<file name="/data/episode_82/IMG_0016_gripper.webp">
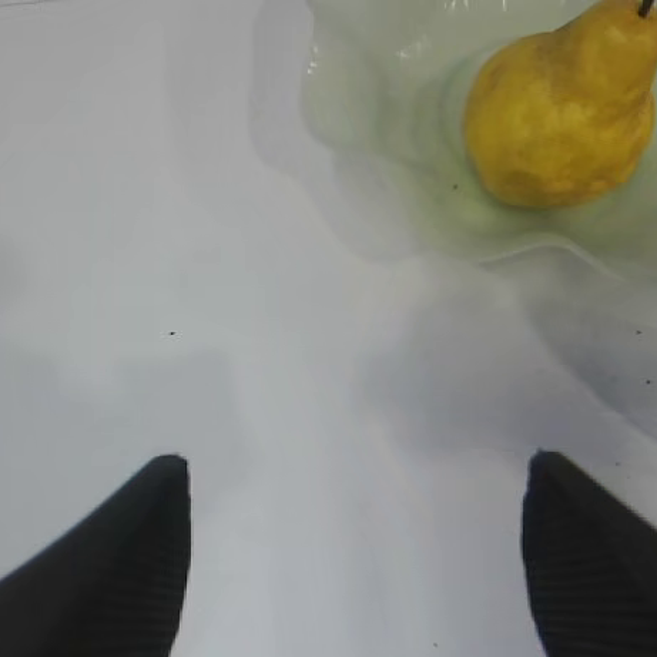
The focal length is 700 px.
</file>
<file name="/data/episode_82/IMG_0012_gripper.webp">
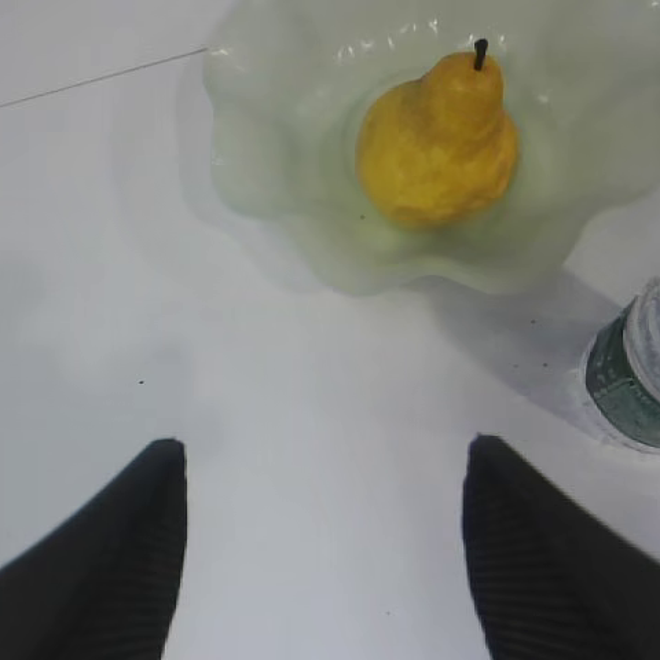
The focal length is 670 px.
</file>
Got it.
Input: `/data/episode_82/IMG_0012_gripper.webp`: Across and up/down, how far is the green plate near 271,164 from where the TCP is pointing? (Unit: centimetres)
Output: left 2.4 cm, up 1.8 cm
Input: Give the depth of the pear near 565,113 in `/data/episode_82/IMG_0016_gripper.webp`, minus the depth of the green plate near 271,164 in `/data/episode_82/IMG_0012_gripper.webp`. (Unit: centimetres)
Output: -8.2 cm
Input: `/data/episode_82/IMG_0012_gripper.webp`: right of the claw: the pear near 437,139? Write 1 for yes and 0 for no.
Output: 1
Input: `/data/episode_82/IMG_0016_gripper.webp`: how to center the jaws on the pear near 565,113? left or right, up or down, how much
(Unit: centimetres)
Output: right 7.9 cm, up 5.0 cm
